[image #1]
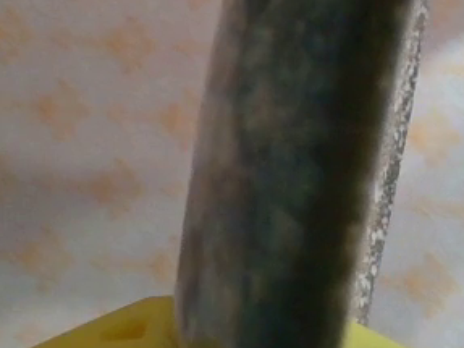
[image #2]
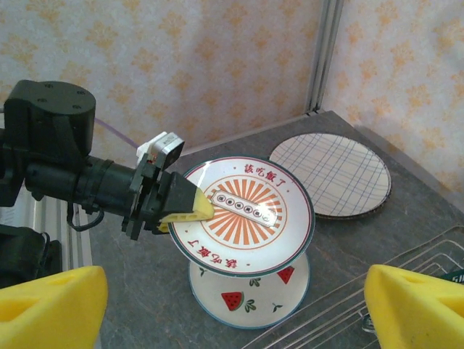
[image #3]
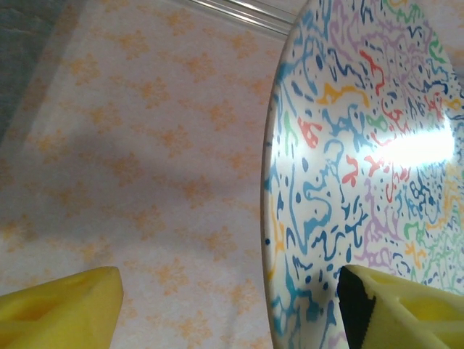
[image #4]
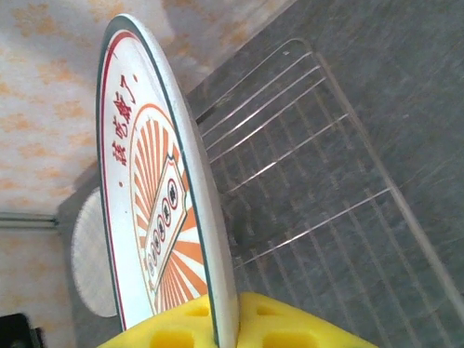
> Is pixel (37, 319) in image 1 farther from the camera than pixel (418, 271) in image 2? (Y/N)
Y
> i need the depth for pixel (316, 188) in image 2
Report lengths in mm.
591
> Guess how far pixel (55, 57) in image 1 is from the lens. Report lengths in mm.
615
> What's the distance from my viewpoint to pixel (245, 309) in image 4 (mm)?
79
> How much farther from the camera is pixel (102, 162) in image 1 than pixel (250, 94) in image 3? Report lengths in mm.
102
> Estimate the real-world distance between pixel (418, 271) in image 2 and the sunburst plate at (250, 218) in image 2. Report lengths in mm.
350
